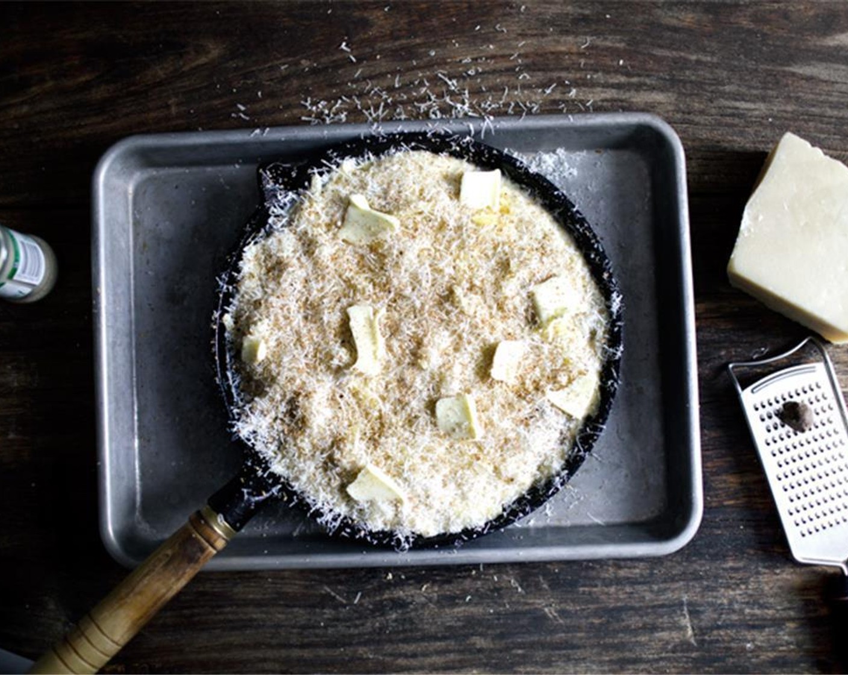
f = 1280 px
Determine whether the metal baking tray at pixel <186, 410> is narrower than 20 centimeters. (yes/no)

no

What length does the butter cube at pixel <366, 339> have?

around 37 millimeters

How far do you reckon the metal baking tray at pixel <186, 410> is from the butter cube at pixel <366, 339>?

around 136 millimeters

